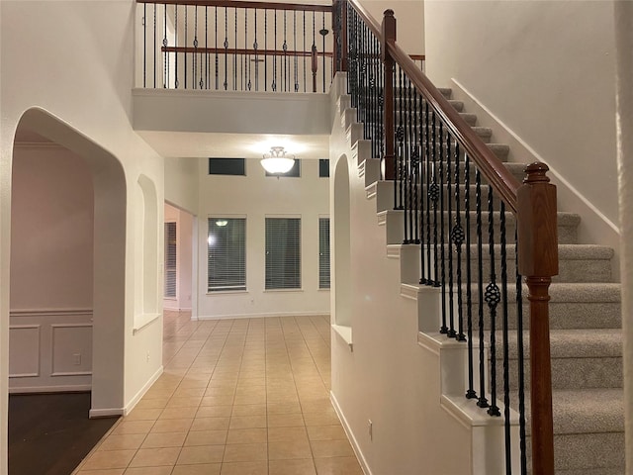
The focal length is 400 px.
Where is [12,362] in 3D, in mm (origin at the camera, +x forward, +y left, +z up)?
(4547, 3430, -1411)

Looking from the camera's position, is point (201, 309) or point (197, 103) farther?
point (201, 309)

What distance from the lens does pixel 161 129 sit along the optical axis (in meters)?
4.20

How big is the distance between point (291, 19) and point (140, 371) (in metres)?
6.35

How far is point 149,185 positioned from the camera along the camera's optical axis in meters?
5.11

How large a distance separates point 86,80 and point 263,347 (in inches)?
194

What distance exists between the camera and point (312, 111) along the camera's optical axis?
171 inches

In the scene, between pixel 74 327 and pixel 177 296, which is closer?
pixel 74 327

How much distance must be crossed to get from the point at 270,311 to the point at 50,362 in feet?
19.1

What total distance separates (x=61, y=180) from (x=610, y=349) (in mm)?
5308

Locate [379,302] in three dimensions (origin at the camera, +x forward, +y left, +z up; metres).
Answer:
(2.52, -0.39, -0.41)

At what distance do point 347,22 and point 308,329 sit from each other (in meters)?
6.04

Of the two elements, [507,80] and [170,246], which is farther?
[170,246]

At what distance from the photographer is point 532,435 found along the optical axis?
3.64 feet

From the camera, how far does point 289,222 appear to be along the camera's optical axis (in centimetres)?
1052

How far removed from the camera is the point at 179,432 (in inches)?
141

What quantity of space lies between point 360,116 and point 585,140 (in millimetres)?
1544

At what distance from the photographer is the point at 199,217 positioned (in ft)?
32.2

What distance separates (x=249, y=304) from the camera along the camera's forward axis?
32.9ft

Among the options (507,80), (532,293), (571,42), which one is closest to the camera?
(532,293)

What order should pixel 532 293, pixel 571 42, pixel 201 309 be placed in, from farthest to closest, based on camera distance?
pixel 201 309, pixel 571 42, pixel 532 293

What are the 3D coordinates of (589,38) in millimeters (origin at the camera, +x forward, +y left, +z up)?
(2463, -1671, 1217)

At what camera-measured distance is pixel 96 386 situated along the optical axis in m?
3.91
